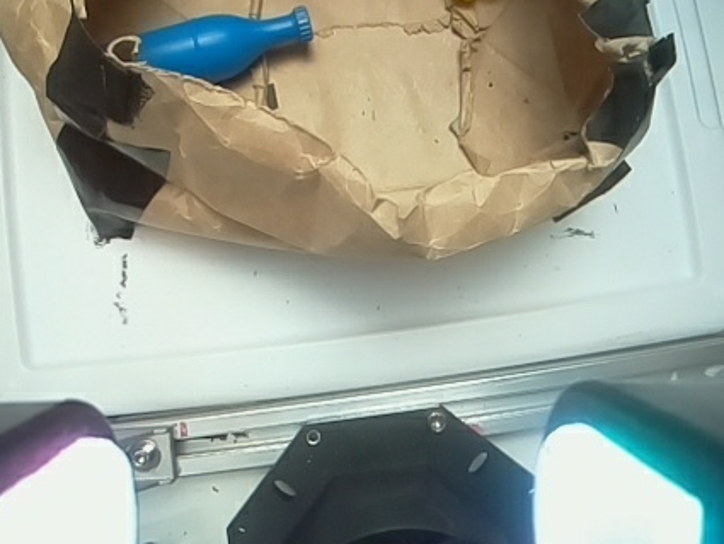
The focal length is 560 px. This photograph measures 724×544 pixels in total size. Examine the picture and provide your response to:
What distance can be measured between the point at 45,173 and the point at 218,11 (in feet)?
0.42

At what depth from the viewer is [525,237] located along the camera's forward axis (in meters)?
0.30

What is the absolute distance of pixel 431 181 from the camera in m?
0.30

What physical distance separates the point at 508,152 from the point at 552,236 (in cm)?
5.0

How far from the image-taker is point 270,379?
0.29 meters

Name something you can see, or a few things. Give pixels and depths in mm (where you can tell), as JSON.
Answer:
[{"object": "white lid", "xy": [363, 314], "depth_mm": 294}, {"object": "blue bottle", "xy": [218, 41], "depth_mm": 269}, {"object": "paper basin", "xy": [310, 186]}]

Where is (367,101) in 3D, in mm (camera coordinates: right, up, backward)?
(3, 91, -297)

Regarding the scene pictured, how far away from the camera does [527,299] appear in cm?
30.3

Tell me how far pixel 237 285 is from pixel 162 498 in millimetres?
115

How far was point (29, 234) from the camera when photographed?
0.28m

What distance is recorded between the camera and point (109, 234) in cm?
28.3

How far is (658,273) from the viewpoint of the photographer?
1.016ft

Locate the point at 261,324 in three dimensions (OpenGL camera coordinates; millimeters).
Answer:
(-52, -28, -289)

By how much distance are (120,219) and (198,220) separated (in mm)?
65

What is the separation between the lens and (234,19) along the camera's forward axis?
27.2 cm
